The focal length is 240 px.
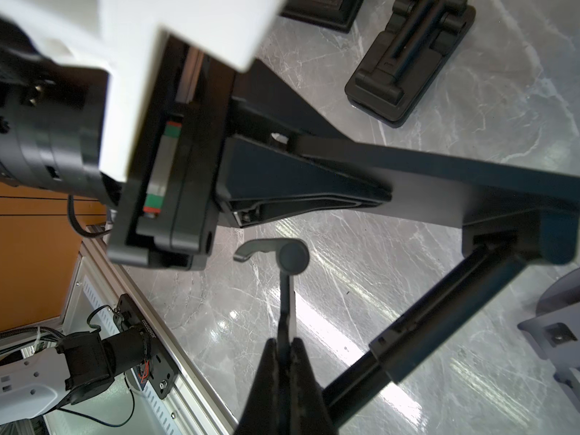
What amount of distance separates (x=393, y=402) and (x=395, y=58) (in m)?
0.328

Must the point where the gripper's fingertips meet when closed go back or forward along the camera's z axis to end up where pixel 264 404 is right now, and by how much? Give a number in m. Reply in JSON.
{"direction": "back", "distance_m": 0.031}

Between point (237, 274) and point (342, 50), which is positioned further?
point (237, 274)

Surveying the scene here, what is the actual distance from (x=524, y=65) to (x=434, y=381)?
284mm

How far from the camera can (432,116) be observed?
247 millimetres

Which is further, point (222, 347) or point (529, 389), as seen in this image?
point (222, 347)

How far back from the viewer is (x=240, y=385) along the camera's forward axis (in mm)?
363

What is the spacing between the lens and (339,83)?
0.954ft

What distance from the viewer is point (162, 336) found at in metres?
0.445

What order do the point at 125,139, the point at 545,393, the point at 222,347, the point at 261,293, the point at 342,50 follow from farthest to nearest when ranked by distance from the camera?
1. the point at 222,347
2. the point at 261,293
3. the point at 342,50
4. the point at 545,393
5. the point at 125,139

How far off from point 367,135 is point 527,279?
0.190m

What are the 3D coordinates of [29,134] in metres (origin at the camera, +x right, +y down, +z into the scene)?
(-0.101, -0.030, 0.091)

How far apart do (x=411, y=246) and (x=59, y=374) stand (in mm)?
489

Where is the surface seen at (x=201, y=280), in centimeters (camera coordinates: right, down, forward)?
(-14.6, 9.5, 40.1)

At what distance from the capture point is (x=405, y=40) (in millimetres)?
233

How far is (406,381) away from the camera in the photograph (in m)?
0.258

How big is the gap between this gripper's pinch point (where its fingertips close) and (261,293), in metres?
0.257

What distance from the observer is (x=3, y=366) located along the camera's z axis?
0.306 metres

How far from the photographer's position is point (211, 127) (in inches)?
3.57

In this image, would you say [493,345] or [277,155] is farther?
[493,345]

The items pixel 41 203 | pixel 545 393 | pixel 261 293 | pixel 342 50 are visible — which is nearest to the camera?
pixel 545 393

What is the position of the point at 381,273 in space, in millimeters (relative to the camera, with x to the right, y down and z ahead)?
(99, 57, 269)

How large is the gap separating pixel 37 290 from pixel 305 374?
78.4 centimetres

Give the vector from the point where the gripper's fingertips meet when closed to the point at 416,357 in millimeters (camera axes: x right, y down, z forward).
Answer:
(58, 10, 16)

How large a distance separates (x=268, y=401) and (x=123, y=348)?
1.648 feet

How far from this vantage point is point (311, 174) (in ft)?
0.331

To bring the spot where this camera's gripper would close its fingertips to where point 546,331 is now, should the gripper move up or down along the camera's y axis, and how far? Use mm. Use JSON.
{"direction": "down", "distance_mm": 34}
